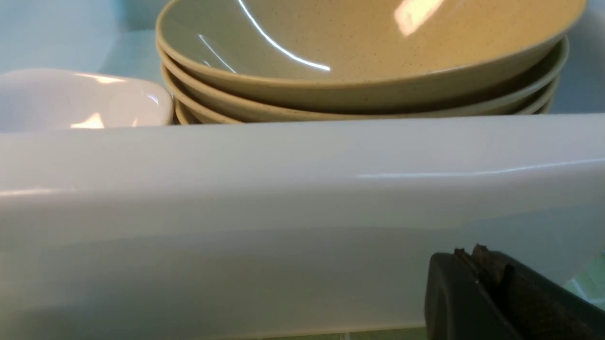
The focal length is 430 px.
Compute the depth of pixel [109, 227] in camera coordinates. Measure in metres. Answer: 0.124 metres or so.
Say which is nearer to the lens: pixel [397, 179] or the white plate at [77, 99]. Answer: Pixel [397, 179] is closer.
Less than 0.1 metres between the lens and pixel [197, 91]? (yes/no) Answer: No.
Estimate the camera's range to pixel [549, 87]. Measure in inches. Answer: Pixel [549, 87] sits about 8.2 inches away.
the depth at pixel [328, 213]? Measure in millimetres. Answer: Somewhere near 127 millimetres.
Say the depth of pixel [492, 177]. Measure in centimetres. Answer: 12.5 centimetres or so.
